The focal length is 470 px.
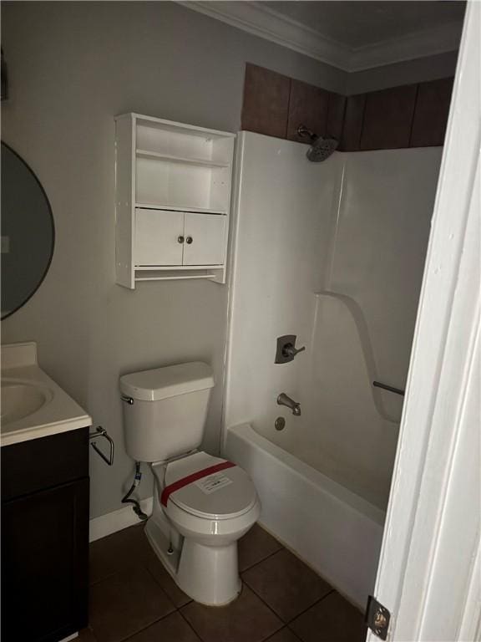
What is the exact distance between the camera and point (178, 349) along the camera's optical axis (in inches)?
86.1

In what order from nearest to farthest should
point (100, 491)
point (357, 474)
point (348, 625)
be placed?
point (348, 625)
point (100, 491)
point (357, 474)

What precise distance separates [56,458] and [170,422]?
633 mm

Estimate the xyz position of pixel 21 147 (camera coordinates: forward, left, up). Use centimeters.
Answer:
(160, 75, 59)

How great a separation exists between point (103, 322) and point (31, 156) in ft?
2.19

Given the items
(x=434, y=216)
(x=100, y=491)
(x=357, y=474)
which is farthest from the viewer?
(x=357, y=474)

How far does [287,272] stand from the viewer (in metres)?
2.47

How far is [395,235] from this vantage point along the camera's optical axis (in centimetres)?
236

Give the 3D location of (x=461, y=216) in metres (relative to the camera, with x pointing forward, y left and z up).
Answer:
(0.57, -0.27, 0.13)

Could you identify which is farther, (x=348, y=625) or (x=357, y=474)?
(x=357, y=474)

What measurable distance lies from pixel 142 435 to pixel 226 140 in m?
1.31

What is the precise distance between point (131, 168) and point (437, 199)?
136cm

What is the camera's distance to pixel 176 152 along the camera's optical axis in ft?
6.61

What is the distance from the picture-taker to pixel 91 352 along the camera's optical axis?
1916mm

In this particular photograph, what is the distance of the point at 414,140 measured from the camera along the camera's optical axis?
7.39ft

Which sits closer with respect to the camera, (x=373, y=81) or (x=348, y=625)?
(x=348, y=625)

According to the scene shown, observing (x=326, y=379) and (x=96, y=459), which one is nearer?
(x=96, y=459)

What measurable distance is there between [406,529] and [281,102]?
206 centimetres

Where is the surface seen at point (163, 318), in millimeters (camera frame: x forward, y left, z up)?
(2104, 346, 9)

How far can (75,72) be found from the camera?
166cm

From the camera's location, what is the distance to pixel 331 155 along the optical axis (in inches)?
95.3

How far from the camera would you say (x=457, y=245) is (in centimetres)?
58

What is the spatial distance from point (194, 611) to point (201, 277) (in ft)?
4.43
